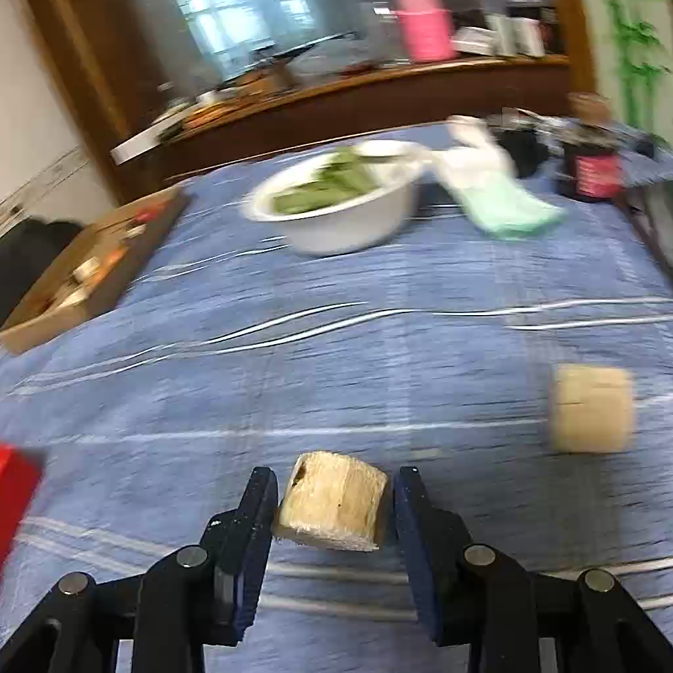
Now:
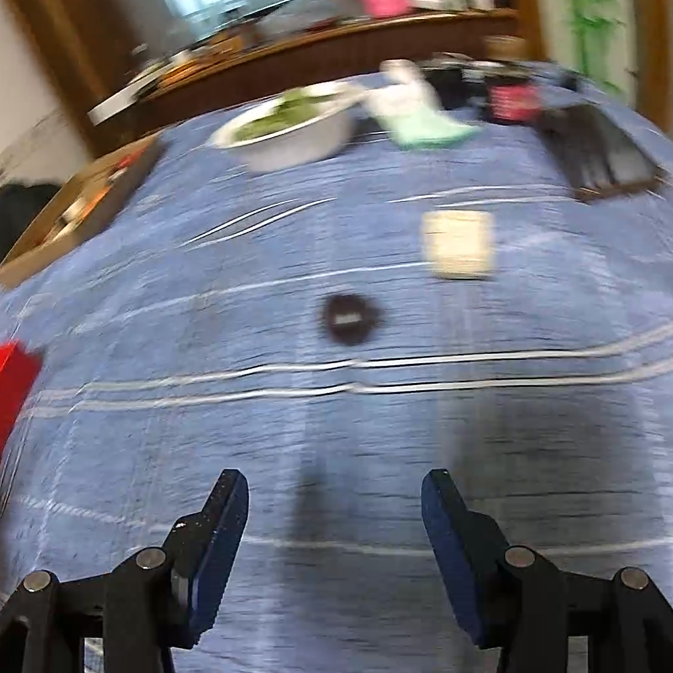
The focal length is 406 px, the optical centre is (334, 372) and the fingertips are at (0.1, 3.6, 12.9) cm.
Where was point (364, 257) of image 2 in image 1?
[455, 404]
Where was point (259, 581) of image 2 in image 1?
out of view
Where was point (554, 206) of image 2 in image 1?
[668, 330]
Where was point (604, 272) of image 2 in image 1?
out of view
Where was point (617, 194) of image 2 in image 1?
out of view
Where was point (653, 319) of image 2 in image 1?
out of view
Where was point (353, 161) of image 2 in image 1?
[422, 250]
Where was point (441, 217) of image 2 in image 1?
[572, 380]
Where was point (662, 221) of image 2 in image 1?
out of view
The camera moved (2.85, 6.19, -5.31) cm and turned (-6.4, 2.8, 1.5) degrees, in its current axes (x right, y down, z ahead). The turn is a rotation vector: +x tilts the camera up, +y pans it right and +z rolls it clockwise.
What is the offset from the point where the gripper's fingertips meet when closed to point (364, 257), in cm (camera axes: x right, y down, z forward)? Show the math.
In image 1: (455, 404)
Lens distortion: small
Corrected for the turn = (455, 404) rotated by (6.4, -2.8, -1.5) degrees = (434, 356)
Disparity in y = 356 - 257 = 99 px
Pixels from centre = 356 - 372 = -16 px
Depth = (focal length * move down - pixels from centre * move ahead) / disparity = (406 * 6.19 - (-16) * (-5.31)) / 99 = (2513.14 - 84.96) / 99 = 2428.18 / 99 = 24.5 cm
Right of the camera ~ 1.9 cm
Down from the camera ~ -7.1 cm
Offset = (right, down, depth) - fingertips = (1.9, -7.1, 24.5) - (0.1, 3.6, 12.9) = (1.8, -10.7, 11.6) cm
If I closed now, would that point be between the fingertips? no
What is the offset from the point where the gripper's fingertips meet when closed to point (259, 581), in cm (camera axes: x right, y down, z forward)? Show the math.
In image 1: out of view, so can't triangulate
Estimated depth ~ 13.8 cm
Right of the camera ~ -2.9 cm
Down from the camera ~ 8.0 cm
Offset = (right, down, depth) - fingertips = (-2.9, 8.0, 13.8) - (0.1, 3.6, 12.9) = (-3.0, 4.4, 0.9) cm
If I closed now, would that point be between the fingertips? no
